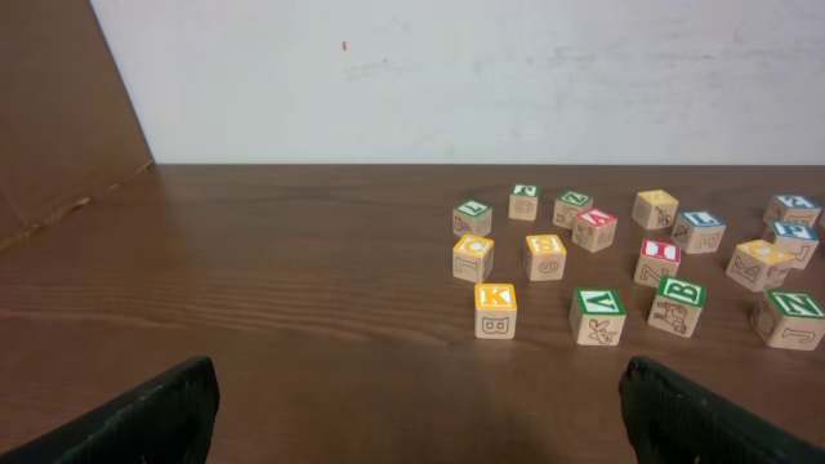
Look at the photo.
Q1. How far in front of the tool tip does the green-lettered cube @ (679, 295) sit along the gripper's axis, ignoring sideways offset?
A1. 18.6 centimeters

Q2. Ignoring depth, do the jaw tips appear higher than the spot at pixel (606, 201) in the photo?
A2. No

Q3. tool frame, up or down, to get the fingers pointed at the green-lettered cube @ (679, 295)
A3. Down

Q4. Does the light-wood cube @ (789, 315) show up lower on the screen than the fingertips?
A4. No

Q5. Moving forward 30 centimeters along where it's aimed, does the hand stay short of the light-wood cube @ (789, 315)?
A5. No

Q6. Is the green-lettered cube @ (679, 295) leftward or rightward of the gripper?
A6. Right

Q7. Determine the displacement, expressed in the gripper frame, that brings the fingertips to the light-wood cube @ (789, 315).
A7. 25.8 centimeters to the right, 10.5 centimeters down, 16.2 centimeters forward

